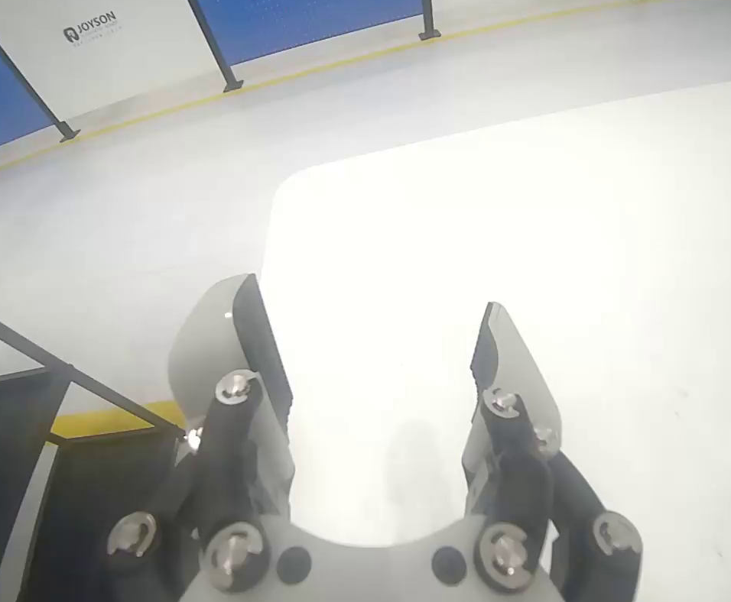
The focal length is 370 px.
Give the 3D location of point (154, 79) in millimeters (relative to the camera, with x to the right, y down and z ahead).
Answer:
(-1560, -1636, 2710)

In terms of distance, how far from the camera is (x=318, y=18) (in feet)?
7.994

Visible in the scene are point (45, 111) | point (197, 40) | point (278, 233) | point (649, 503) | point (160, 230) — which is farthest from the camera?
point (45, 111)

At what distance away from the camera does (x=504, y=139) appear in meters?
0.424

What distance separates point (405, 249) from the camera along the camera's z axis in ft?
1.166

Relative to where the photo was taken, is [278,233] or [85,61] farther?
[85,61]

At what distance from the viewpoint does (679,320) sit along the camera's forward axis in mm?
246

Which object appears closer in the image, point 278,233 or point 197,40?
point 278,233

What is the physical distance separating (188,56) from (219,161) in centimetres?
110.6

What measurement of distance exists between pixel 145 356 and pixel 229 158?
49.92 inches

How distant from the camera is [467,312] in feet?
0.969

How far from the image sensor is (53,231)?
2.153m

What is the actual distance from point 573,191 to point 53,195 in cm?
317.1

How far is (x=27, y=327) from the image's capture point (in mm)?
1692

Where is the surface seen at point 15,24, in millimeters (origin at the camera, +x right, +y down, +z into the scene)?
(-2384, -1881, 2345)

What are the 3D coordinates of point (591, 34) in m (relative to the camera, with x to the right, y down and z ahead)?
(1.338, -1.585, 2.069)

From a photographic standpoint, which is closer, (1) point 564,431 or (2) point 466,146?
(1) point 564,431

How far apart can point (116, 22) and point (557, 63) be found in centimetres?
280.8

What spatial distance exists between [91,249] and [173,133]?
3.476ft

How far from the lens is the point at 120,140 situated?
269.7cm

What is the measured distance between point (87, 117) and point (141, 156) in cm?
108.6

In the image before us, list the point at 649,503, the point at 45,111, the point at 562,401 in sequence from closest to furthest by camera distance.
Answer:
the point at 649,503, the point at 562,401, the point at 45,111

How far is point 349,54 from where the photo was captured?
2.613 metres
